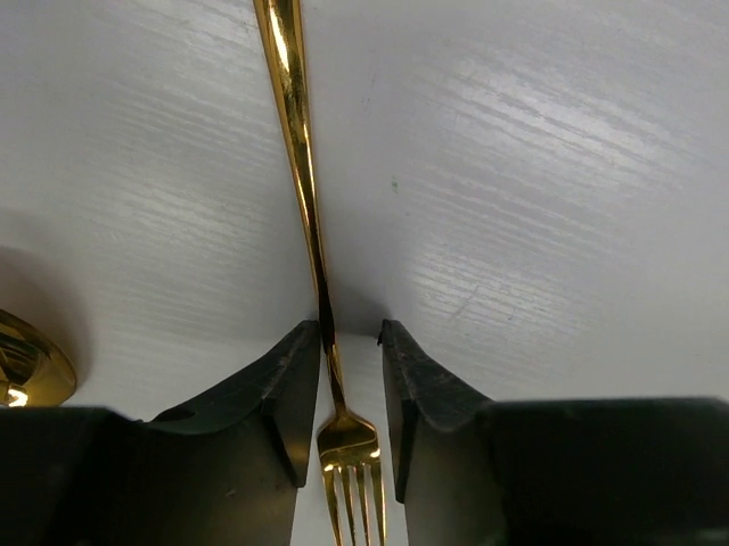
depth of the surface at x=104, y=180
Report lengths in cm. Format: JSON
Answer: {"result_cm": 12.2}
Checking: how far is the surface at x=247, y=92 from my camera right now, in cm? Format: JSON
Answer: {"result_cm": 11.5}
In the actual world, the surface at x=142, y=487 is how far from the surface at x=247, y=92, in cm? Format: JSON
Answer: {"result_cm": 10.2}
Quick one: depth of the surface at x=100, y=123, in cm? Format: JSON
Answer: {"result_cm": 11.6}
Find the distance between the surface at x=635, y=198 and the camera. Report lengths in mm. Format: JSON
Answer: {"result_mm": 135}
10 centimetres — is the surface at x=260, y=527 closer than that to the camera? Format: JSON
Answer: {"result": true}
